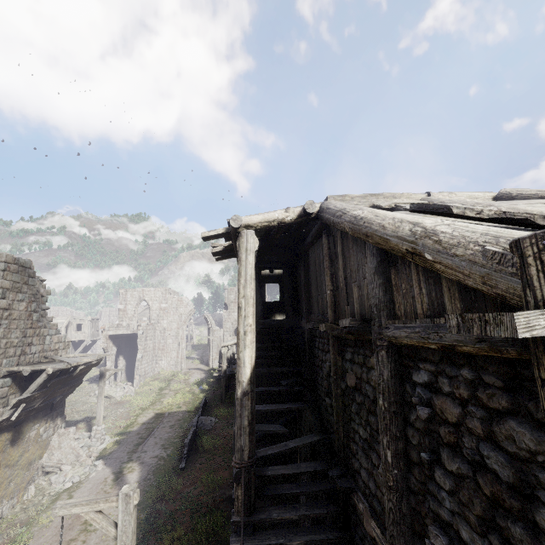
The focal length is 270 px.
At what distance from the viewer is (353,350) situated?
5.22 meters

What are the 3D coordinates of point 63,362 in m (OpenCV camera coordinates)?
(-10.12, 4.35, 13.19)

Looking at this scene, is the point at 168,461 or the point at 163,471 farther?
the point at 168,461

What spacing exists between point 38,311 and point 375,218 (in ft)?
67.0

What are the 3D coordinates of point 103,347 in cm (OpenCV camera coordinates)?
(-1771, 789, 2855)

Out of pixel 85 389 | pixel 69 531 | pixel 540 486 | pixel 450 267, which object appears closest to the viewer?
pixel 540 486

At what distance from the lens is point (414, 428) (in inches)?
128

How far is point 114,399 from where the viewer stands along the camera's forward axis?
25344 millimetres

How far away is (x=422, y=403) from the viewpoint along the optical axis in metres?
3.09

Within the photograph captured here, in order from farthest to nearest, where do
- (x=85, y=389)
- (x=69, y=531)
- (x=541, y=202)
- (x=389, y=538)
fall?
(x=85, y=389)
(x=69, y=531)
(x=541, y=202)
(x=389, y=538)

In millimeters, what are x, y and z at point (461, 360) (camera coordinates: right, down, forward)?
(1776, 826, 2555)

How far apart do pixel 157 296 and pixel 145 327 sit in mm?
5332

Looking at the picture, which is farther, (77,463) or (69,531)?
(77,463)

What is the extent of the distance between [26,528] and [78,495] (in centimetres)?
186

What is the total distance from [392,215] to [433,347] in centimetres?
186

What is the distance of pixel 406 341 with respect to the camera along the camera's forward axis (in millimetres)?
3283

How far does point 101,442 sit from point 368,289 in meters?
20.6

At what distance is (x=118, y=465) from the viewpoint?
49.1 feet

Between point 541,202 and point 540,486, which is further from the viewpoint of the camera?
point 541,202

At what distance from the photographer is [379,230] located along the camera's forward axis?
3873 millimetres

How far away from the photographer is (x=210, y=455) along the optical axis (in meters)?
15.9

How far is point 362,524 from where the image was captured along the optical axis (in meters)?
4.68

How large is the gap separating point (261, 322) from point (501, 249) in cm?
915
